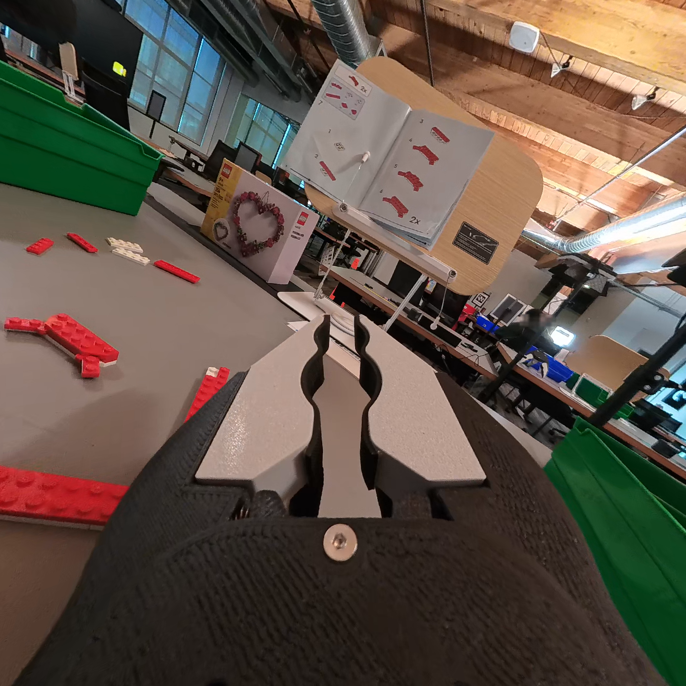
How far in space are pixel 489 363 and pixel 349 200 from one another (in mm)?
1604

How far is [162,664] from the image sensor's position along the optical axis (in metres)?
0.04

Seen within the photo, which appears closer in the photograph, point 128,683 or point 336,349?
point 128,683

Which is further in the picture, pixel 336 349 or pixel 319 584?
pixel 336 349

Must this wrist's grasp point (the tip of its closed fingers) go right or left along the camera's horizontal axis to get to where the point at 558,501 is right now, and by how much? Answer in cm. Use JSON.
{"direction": "right", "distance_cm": 4.5}

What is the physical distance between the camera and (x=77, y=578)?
4.07 inches

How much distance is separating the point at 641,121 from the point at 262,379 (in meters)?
5.14

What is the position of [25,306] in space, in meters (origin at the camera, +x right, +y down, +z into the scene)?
(-0.214, -0.025, 0.194)

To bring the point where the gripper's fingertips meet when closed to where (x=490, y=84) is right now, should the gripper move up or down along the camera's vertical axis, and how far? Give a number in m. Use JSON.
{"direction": "up", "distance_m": 3.233}

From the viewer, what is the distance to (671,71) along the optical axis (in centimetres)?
221.1

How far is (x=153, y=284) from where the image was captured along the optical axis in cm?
30.3

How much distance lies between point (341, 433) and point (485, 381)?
205.2 centimetres

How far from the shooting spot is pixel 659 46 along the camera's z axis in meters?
2.21

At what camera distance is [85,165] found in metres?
0.36

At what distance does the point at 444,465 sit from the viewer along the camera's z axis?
67 millimetres

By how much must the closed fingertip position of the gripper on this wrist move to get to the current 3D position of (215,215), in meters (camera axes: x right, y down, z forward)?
(-0.238, -0.223, 0.383)

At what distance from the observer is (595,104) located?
327.5 cm

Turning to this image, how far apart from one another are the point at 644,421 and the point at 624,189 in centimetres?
347.0

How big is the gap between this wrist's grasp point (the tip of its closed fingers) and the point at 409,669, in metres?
0.13

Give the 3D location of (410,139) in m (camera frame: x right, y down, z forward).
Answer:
(0.097, -0.293, 0.414)

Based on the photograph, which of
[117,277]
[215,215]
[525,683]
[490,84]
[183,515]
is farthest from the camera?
[490,84]

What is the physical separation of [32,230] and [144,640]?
0.39 meters

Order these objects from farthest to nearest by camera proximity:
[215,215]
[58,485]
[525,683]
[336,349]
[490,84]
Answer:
[490,84], [215,215], [336,349], [58,485], [525,683]

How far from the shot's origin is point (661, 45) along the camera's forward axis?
2.20m

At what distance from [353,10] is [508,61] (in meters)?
1.93

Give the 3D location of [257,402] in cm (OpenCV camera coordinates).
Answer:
(-2.5, 1.7, 8.4)

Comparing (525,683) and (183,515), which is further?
(183,515)
